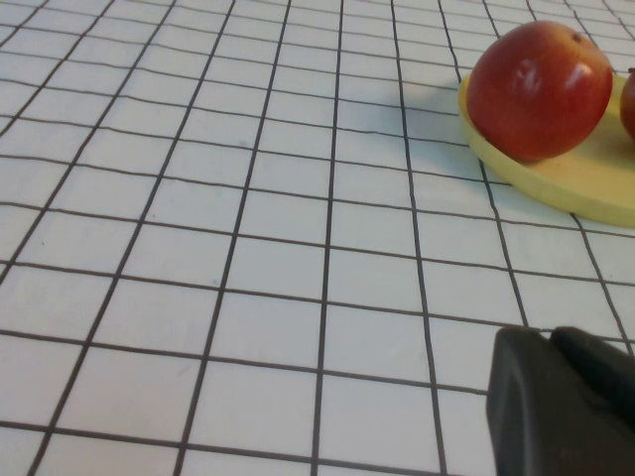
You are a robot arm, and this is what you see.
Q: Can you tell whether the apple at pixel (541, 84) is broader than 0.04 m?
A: Yep
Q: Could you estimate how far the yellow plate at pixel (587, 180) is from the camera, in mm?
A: 389 mm
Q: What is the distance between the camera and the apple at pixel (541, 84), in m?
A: 0.348 m
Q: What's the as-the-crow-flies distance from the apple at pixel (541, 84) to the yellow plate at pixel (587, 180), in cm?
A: 7.9 cm
